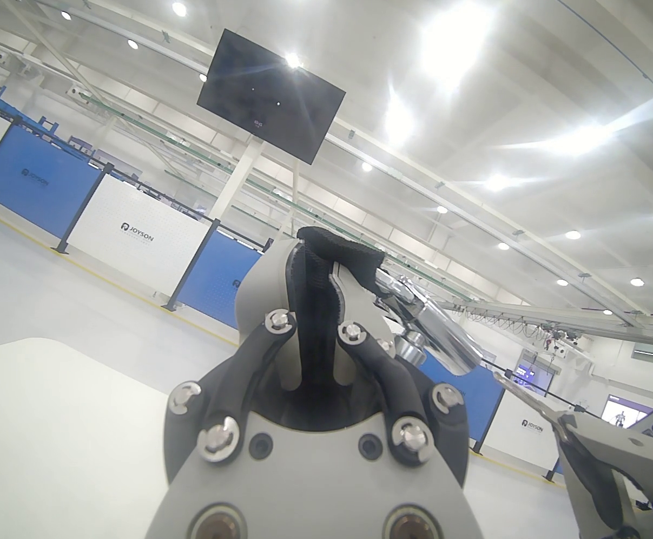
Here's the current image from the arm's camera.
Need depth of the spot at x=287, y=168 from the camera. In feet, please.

~18.7 feet

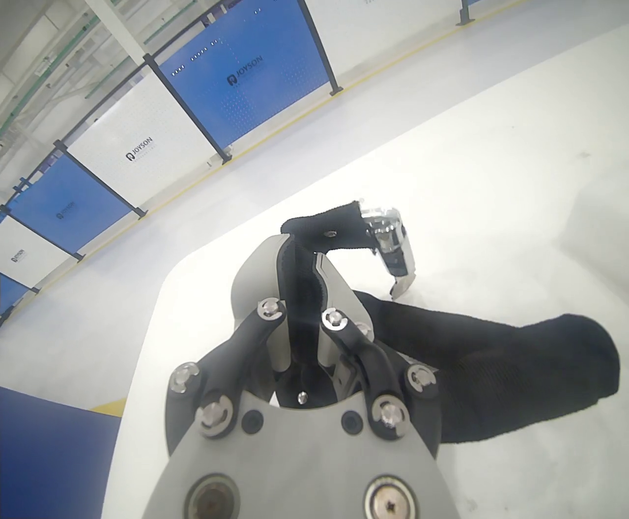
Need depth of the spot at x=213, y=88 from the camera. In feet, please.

~7.9 feet

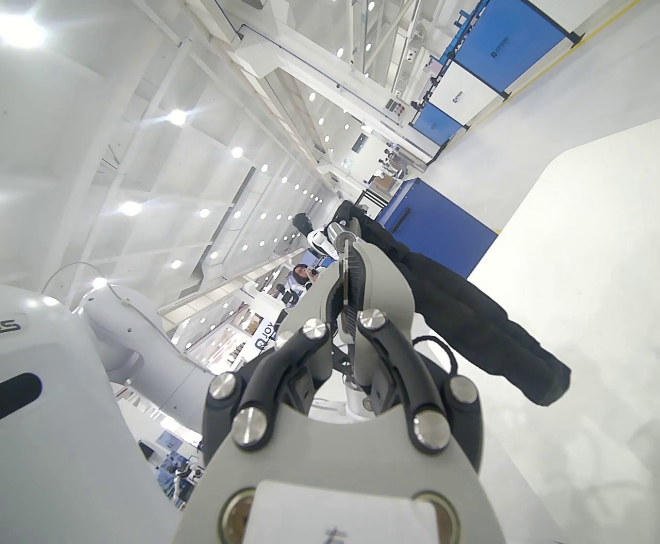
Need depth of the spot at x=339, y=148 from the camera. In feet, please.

~19.2 feet

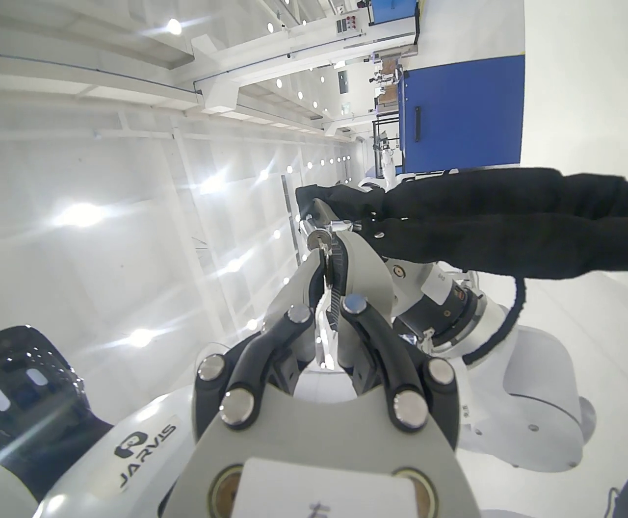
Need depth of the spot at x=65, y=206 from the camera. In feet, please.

~7.6 feet

